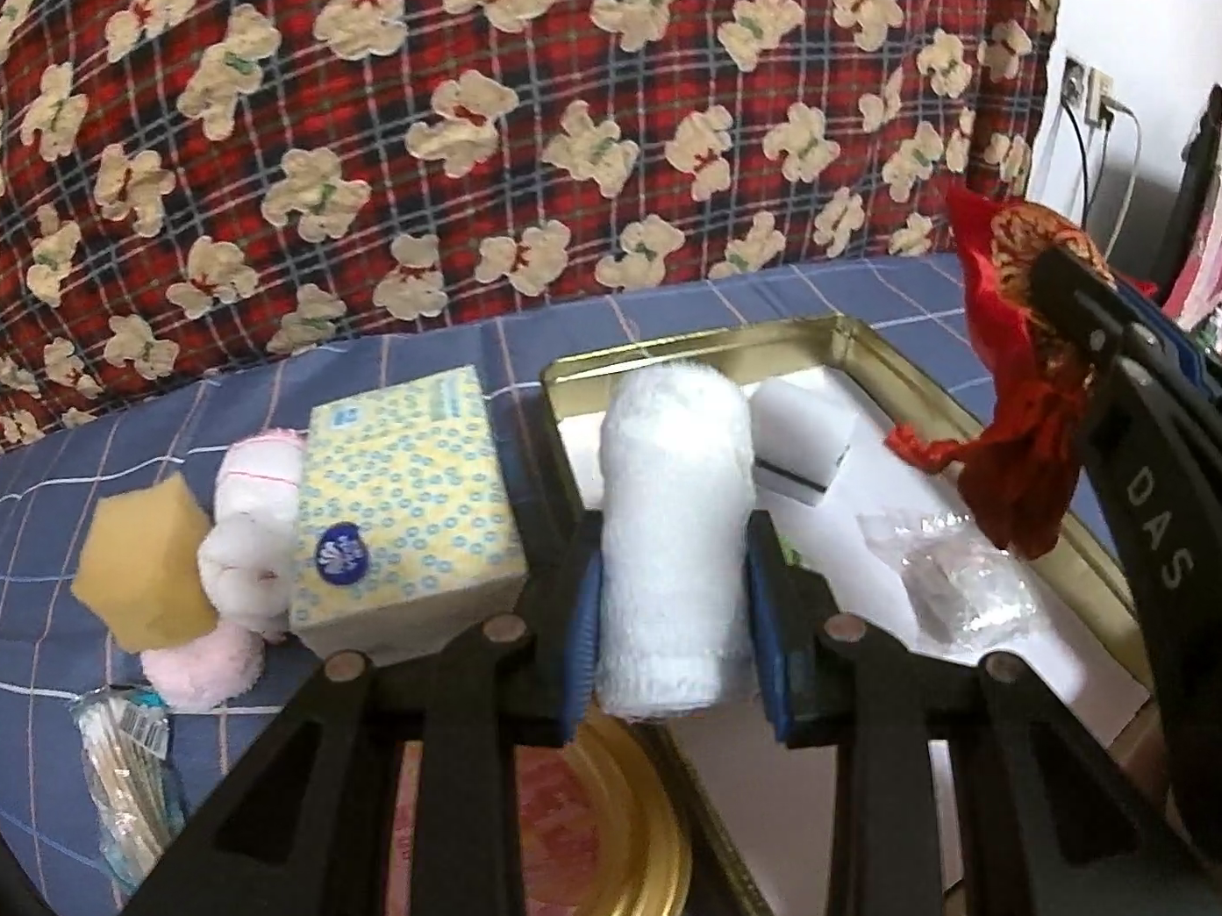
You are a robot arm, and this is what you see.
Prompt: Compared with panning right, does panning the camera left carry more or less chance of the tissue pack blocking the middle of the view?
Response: more

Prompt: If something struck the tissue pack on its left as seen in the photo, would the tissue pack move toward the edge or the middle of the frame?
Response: the middle

